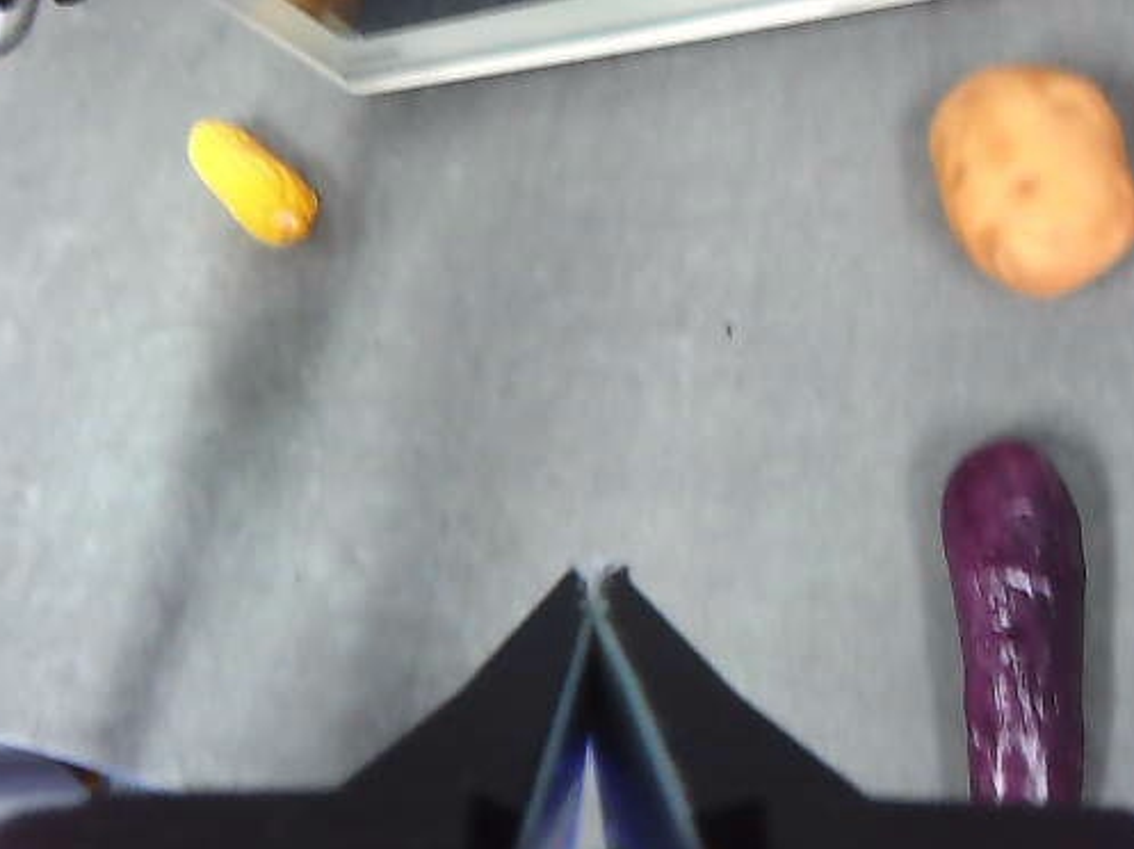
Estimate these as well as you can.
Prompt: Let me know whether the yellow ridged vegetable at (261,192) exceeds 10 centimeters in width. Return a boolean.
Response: False

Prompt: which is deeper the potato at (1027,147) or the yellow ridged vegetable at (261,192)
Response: The yellow ridged vegetable

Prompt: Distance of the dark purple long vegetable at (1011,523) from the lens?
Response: 33.9 centimeters

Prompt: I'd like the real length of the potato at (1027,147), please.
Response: 8.5 centimeters

